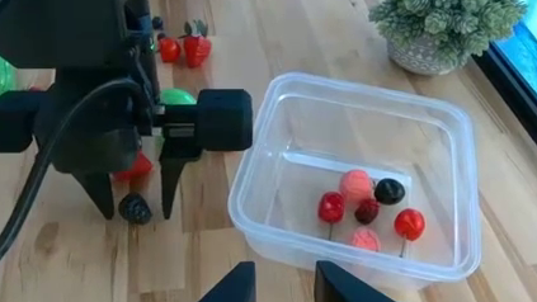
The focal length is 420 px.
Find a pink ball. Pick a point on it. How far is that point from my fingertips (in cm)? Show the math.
Where the fingertips would meet: at (290, 279), depth ≈ 10.9 cm
Pink ball: at (354, 182), depth ≈ 35.7 cm
Forward = object depth − fingertip depth = 35.7 − 10.9 = 24.8 cm
Right of the fingertips ≈ 8.0 cm
Down from the fingertips ≈ -4.2 cm
Total distance = √(forward² + right² + down²) = √(24.8² + 8.0² + (-4.2)²) = 26.4 cm
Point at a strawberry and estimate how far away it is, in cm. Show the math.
Location: (197, 42)
Edges: (193, 22), (200, 63)
Span in pixels = √((200 − 193)² + (63 − 22)²) = 42 px
Real span ≈ 4.4 cm
Depth = focal length × real span / span in pixels = 420 × 4.4 / 42 = 44.0 cm
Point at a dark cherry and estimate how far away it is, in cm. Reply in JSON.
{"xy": [389, 192], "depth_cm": 35.3}
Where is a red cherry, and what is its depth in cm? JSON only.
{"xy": [409, 225], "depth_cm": 33.7}
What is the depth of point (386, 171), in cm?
38.7
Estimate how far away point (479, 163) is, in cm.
39.7
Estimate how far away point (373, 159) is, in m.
0.395
